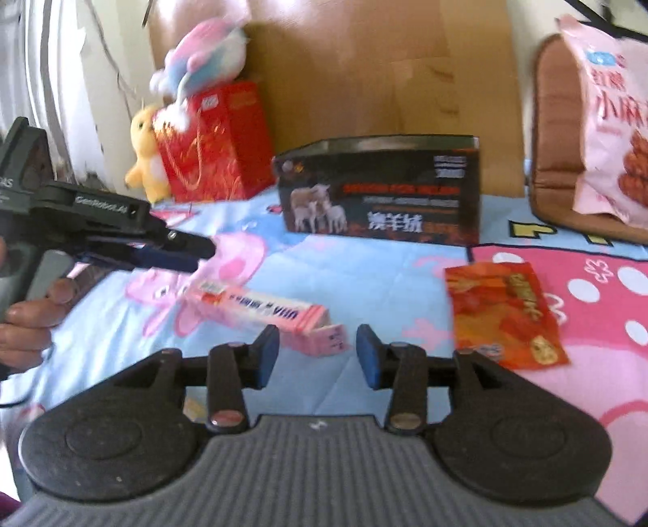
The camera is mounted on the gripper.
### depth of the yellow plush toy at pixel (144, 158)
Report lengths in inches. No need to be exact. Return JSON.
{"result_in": 21}

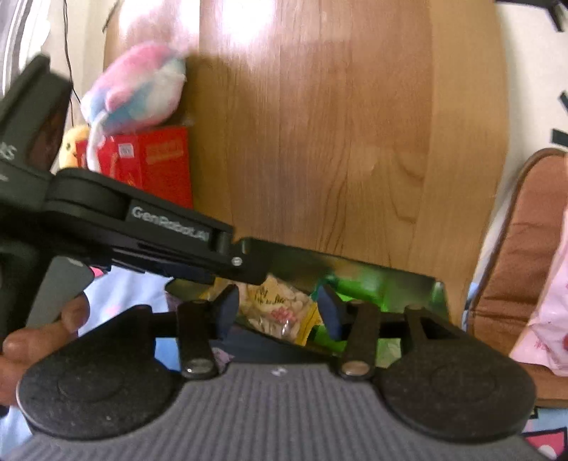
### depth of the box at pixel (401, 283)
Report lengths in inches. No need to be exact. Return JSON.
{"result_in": 9}

